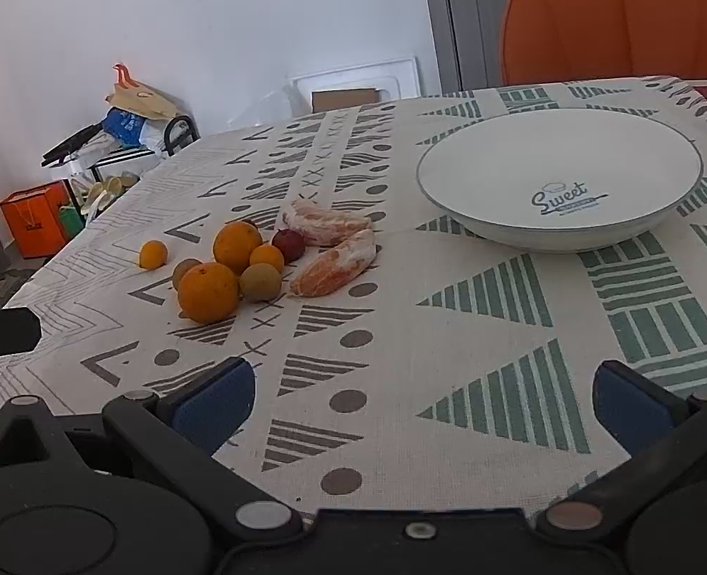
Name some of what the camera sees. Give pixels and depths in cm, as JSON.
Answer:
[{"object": "orange chair", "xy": [630, 20], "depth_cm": 74.6}, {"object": "empty white bowl", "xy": [559, 179], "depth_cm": 38.4}]

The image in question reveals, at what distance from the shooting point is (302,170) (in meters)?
0.515

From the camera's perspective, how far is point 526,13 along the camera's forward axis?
74.7cm

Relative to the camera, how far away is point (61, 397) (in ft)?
1.030

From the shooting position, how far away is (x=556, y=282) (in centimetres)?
29.7

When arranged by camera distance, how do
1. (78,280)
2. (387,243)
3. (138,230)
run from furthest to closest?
(138,230) → (78,280) → (387,243)

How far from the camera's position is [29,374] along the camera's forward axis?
34.1cm

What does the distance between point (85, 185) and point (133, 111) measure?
1.515 ft

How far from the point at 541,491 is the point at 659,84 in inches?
21.72

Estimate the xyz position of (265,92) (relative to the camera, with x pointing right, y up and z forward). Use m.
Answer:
(-0.352, 0.733, 1.915)

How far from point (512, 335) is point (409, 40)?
168.7 centimetres

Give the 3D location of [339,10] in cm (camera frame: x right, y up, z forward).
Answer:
(-7.0, 96.6, 168.4)

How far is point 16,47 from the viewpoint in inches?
76.07

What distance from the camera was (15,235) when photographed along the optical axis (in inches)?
95.03

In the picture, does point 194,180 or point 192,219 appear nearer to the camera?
point 192,219

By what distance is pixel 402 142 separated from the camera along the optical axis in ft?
1.728

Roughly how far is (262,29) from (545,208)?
5.698ft

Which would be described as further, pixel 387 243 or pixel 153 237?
pixel 153 237
